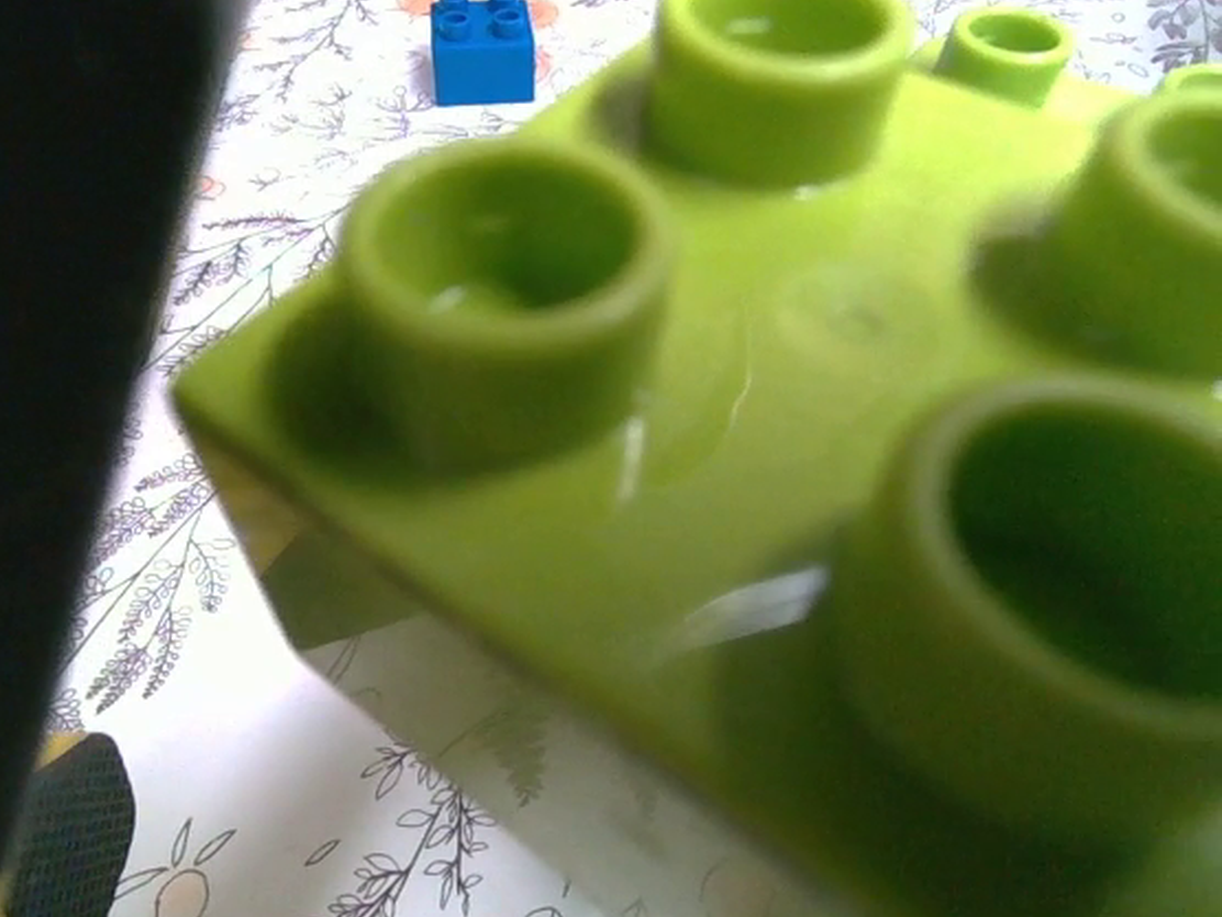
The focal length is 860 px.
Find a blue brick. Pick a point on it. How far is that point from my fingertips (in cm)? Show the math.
Where the fingertips would meet: pixel (542, 770), depth ≈ 9.4 cm
Blue brick: pixel (482, 45), depth ≈ 25.9 cm
Forward = object depth - fingertip depth = 25.9 - 9.4 = 16.5 cm
Right of the fingertips ≈ -1.5 cm
Down from the fingertips ≈ -15.9 cm
Straight-line distance = sqrt(forward^2 + right^2 + down^2) = sqrt(16.5^2 + (-1.5)^2 + (-15.9)^2) = 23.0 cm
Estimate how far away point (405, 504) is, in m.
0.06
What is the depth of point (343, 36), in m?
0.30
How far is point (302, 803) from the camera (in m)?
0.14
